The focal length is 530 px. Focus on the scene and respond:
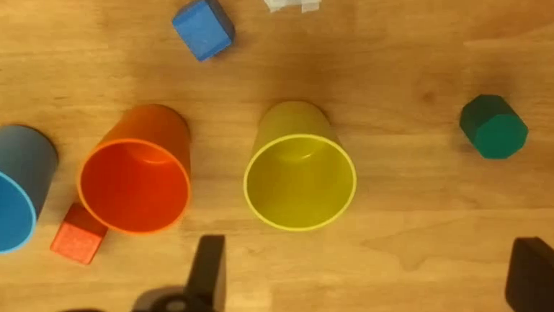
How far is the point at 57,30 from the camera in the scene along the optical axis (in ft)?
1.290

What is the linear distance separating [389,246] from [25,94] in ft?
1.120

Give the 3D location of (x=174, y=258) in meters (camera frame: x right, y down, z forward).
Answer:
(-0.098, 0.098, 0.498)

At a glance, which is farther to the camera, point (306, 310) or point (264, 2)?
point (306, 310)

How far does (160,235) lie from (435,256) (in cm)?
26.2

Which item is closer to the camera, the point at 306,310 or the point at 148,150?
the point at 148,150

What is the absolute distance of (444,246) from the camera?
19.61 inches

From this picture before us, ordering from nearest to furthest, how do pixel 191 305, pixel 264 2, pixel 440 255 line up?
pixel 191 305 → pixel 264 2 → pixel 440 255

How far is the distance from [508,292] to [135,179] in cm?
31.5

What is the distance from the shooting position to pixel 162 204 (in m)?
0.397

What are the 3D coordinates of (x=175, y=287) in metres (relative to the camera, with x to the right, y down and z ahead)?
(-0.101, 0.131, 0.516)

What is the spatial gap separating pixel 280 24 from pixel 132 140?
139 mm

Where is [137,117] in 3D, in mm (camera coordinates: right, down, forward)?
(-103, -28, 391)

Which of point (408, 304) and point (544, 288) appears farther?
point (408, 304)

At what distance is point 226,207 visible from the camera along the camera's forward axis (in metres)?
0.472

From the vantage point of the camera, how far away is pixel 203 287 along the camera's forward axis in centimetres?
12.3

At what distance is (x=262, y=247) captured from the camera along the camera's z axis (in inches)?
19.46

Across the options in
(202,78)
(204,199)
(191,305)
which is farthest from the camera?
(204,199)

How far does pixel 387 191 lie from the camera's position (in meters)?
0.467

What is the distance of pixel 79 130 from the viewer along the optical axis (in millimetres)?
432

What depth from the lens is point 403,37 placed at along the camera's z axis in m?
0.402

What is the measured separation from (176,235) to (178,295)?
37.9cm

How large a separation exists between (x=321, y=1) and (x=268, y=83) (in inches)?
2.85
